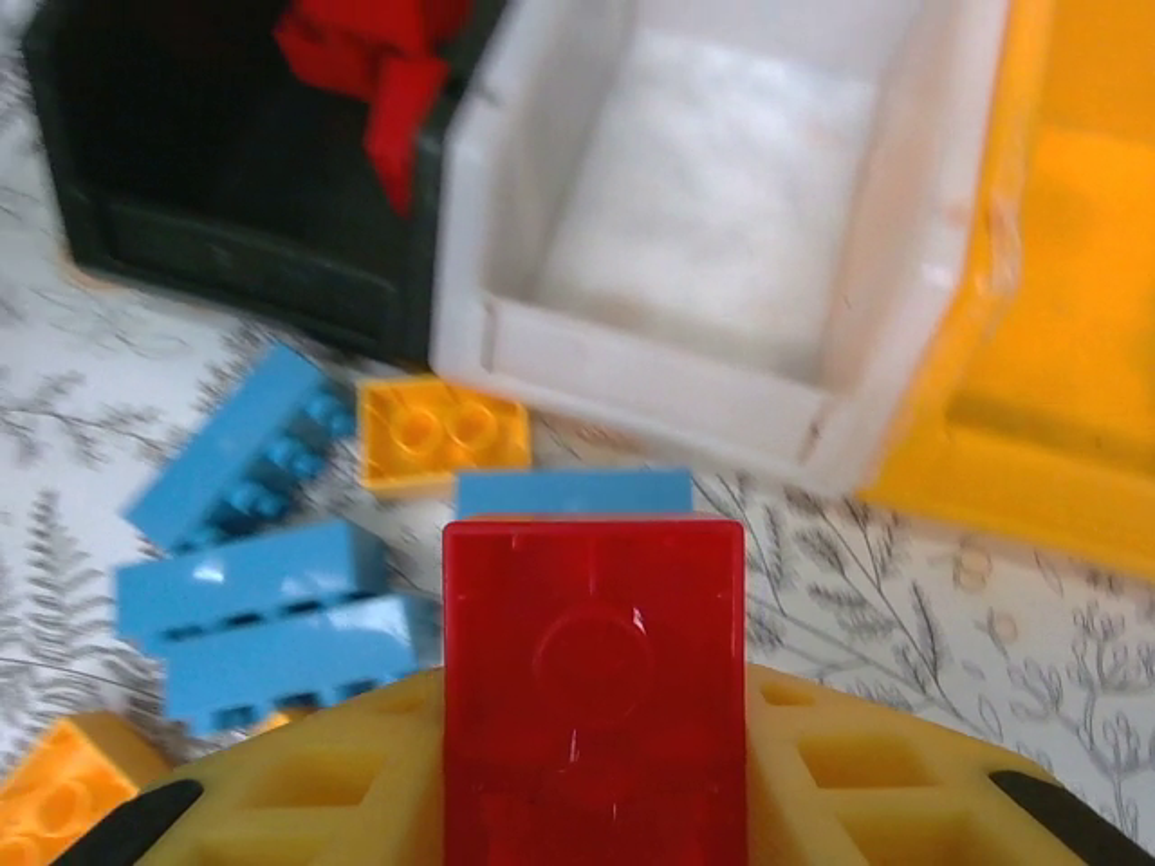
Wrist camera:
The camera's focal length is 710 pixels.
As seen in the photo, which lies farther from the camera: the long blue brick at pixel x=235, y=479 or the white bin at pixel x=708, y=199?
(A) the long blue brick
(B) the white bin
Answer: B
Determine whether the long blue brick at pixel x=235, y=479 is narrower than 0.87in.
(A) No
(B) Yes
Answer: A
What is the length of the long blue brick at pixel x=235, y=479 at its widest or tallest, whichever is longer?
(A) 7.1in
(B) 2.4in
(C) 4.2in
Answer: B
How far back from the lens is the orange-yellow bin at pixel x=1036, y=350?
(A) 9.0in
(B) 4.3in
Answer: A
